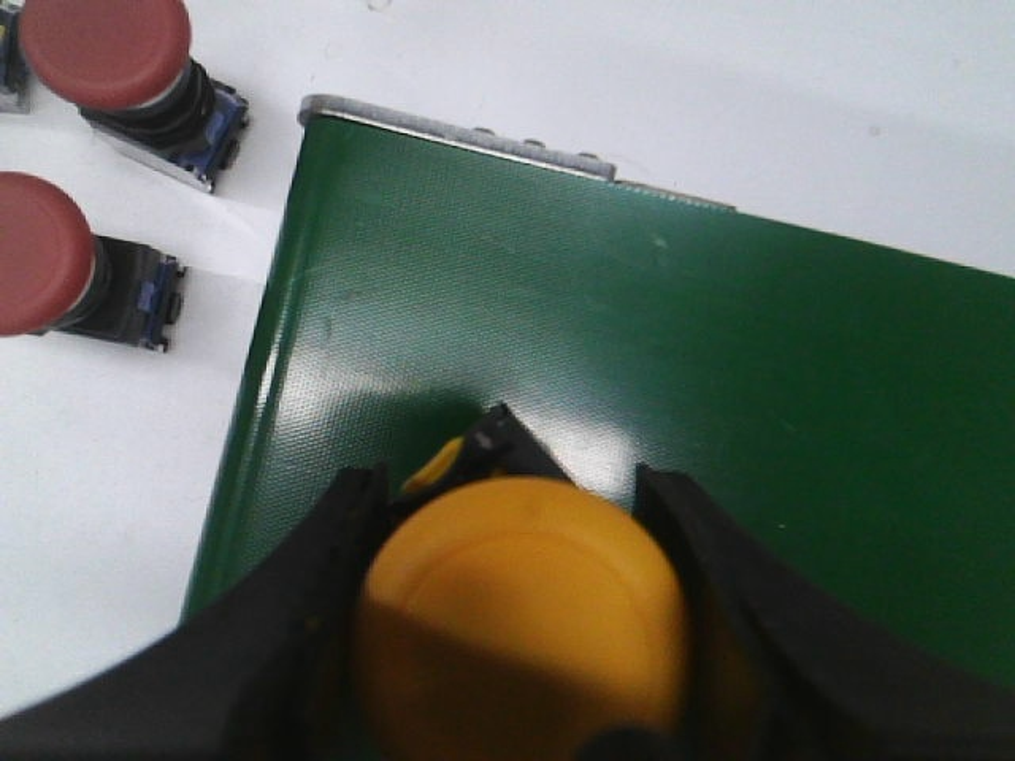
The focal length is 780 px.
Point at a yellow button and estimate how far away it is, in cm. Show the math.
Pixel: (524, 612)
Edge pixels: (357, 619), (685, 619)
Size in pixels = 685 - 357 = 328 px
Actual size ≈ 4.1 cm
Distance = focal length · actual size / size in pixels = 780 · 4.1 / 328 = 9.7 cm
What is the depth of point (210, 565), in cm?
17.9
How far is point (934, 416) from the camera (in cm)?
20.0
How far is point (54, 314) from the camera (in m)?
0.180
